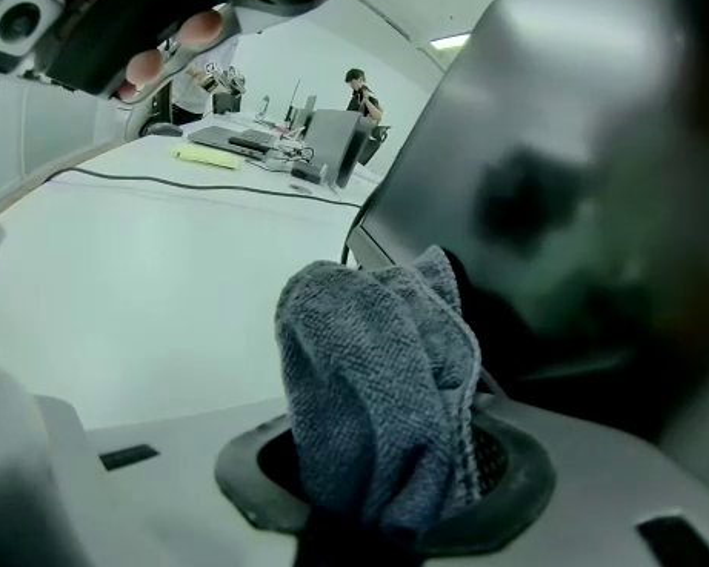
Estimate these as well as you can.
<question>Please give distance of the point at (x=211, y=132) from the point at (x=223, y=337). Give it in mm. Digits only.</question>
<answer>896</answer>
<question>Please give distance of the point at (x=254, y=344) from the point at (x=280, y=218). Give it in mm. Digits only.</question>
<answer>282</answer>
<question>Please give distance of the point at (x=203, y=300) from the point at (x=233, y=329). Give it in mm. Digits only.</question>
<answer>45</answer>
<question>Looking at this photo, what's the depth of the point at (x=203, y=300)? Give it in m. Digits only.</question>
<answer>0.211</answer>
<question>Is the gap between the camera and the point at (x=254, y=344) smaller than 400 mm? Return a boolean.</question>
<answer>true</answer>
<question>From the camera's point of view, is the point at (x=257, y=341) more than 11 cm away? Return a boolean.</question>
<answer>true</answer>
